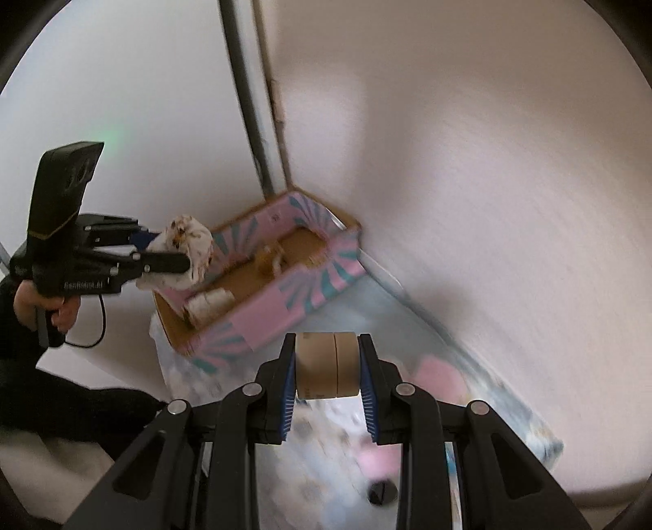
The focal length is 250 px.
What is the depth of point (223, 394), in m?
0.31
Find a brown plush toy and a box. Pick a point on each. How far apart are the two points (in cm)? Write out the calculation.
Brown plush toy: pixel (270, 256), depth ≈ 44.2 cm
Box: pixel (318, 236), depth ≈ 48.6 cm
Offset in the image plane ≈ 9.4 cm
Depth offset = 48.6 - 44.2 = 4.4 cm
Total distance = sqrt(offset in the image plane^2 + depth offset^2) = sqrt(9.4^2 + 4.4^2) = 10.4 cm
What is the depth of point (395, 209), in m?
0.29
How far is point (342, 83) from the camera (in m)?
0.24
